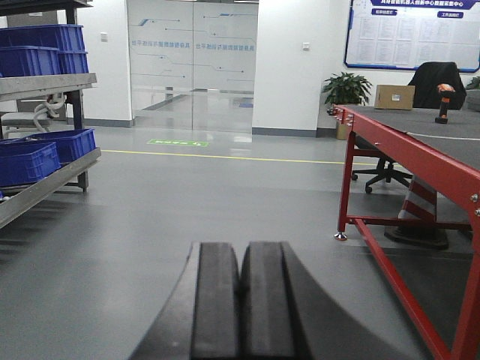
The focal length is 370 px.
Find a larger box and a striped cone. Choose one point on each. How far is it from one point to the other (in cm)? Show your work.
Larger box: at (392, 97), depth: about 234.2 cm
Striped cone: at (418, 206), depth: about 224.8 cm
Difference across the image: about 69.4 cm
Depth difference = 234.2 - 224.8 = 9.4 cm
Straight-line distance = sqrt(difference across the image^2 + depth difference^2) = sqrt(69.4^2 + 9.4^2) = 70.0 cm
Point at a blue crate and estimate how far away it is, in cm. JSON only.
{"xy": [27, 163], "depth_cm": 198.9}
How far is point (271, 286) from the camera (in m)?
0.092
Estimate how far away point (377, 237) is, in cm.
233.0
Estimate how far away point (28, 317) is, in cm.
149.0
